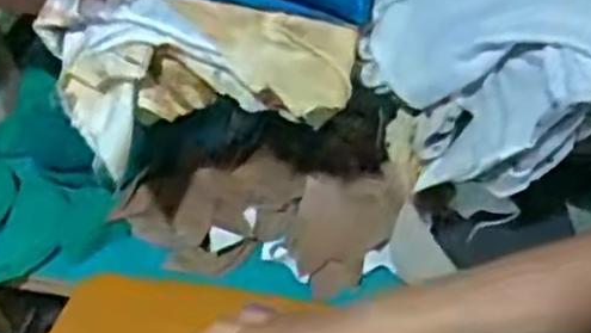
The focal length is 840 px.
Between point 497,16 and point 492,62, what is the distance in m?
0.03

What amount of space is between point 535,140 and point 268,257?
1.121 feet

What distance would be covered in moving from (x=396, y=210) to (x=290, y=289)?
0.14m

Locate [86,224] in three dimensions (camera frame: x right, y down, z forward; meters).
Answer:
(-0.214, 0.061, 0.877)

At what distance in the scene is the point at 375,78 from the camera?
0.65 m

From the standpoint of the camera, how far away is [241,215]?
904mm

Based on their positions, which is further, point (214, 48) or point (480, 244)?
point (480, 244)

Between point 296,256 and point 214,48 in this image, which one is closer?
point 214,48

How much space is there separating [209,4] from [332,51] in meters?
0.10

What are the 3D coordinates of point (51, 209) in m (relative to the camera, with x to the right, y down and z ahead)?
(-0.256, 0.047, 0.905)

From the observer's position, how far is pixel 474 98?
62.7cm

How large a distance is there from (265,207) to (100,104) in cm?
28.4

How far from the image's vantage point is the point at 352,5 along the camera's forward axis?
0.63 meters

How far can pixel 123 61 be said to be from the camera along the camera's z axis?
65.2 centimetres

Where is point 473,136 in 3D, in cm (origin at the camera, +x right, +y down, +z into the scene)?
(14.0, -2.3, 65.5)

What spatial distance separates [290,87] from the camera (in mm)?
627

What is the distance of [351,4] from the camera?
2.077ft

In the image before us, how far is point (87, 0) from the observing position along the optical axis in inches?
25.65

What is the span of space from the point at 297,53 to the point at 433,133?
0.12 meters

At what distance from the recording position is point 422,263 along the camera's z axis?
2.708 ft
